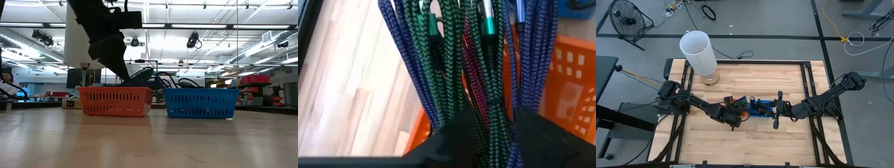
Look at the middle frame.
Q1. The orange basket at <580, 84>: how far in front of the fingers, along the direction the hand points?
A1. 5.9 centimeters

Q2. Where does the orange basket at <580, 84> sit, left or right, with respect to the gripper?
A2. right

